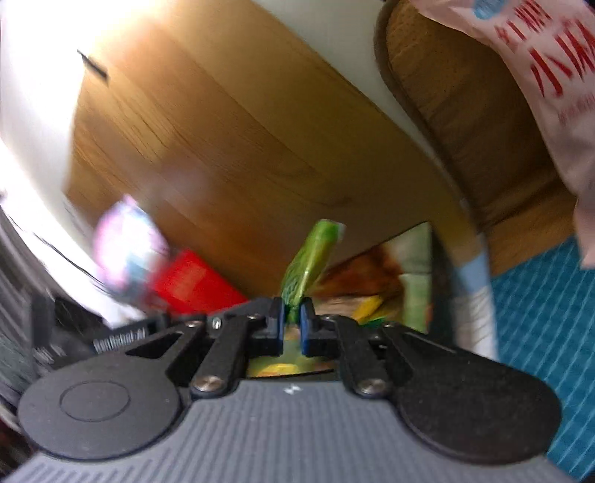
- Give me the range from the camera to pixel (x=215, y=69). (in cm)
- Somewhere near 24 centimeters.
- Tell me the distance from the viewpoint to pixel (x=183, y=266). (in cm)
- Estimated at 43 centimeters.
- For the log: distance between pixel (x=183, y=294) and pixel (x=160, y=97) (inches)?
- It's about 11 inches.
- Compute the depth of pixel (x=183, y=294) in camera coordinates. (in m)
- It's 0.40 meters away.
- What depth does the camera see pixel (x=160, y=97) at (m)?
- Depth: 0.29 meters.
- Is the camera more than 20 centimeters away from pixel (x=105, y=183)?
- Yep.
